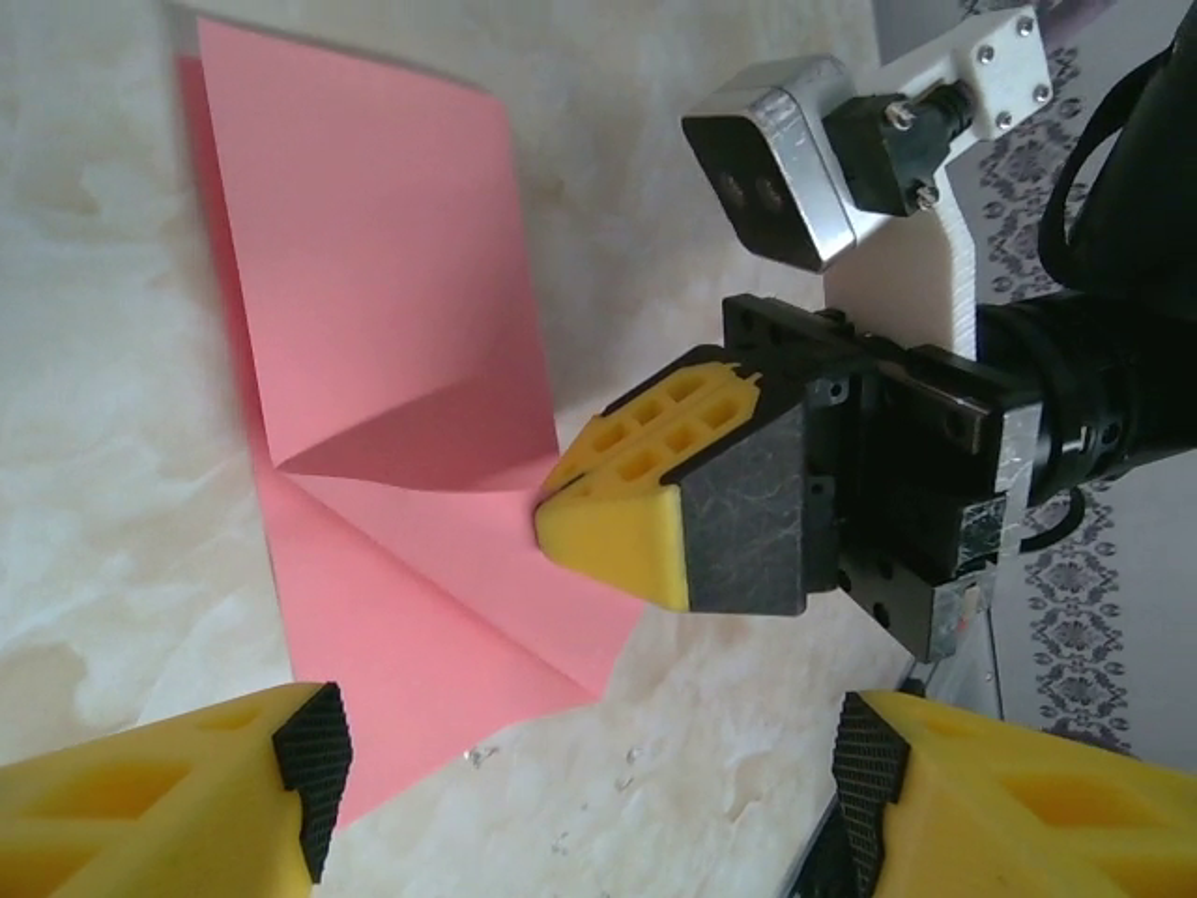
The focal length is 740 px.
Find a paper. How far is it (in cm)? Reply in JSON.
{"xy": [360, 178], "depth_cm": 20.5}
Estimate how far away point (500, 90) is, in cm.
24.6
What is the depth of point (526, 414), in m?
0.25
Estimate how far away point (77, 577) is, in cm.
15.3
